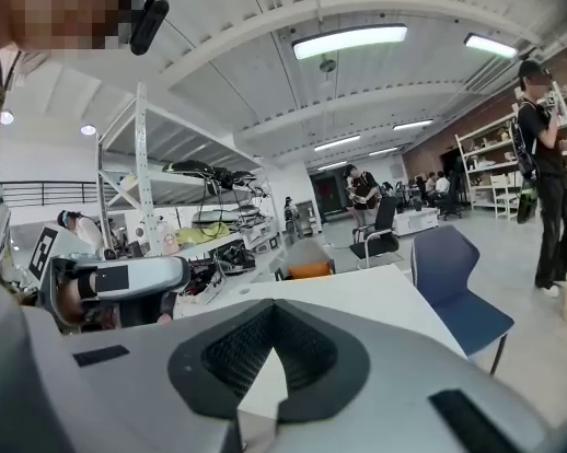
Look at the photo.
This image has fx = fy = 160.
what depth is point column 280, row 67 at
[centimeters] Somewhere near 160.1 centimeters.
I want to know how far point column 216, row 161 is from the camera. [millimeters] Looks like 1726 millimeters.
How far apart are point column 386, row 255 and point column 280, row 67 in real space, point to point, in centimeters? About 322.6 centimeters, straight-line.
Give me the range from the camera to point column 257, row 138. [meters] Looks like 3.527 meters.
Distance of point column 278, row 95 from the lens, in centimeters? Roughly 220.3 centimeters from the viewpoint.
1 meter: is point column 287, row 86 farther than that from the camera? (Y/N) Y
